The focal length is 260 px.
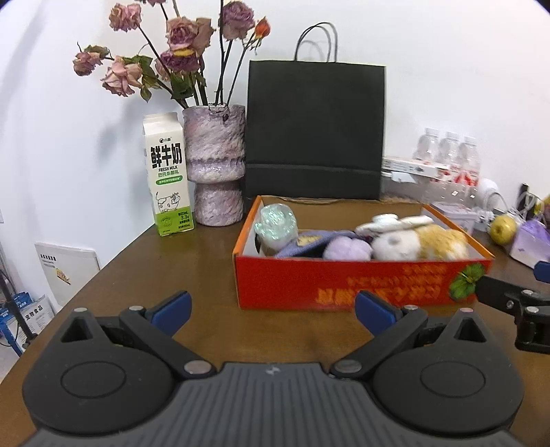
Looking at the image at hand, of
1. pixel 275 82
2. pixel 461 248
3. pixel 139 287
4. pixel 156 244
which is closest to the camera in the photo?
pixel 461 248

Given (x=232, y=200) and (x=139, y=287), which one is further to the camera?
(x=232, y=200)

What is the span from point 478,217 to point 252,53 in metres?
0.68

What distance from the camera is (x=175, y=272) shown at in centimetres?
35.6

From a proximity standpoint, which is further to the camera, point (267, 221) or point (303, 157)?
point (303, 157)

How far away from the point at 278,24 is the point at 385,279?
55.7 cm

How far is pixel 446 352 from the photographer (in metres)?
0.06

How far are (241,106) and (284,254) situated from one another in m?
0.30

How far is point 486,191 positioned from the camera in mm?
466

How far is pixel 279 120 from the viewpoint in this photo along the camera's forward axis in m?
0.43

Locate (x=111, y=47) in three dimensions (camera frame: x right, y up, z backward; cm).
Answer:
(-44.7, 50.4, -46.8)

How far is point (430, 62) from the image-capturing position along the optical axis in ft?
1.41

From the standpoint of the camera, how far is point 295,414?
0.04m

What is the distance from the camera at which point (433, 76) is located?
1.453ft

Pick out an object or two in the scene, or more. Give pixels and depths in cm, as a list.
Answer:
- milk carton [168, 175]: 44.1 cm
- purple knitted cloth [309, 241]: 32.4 cm
- mottled purple textured vase [215, 169]: 45.7 cm
- fluffy white-and-yellow plush [416, 239]: 30.4 cm
- soft lilac pompom [347, 248]: 29.5 cm
- matte black paper bag [315, 131]: 43.1 cm

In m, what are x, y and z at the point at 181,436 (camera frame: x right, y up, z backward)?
(-0.018, -0.040, -0.035)

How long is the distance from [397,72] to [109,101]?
2.418 feet

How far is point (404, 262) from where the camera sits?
0.801 ft
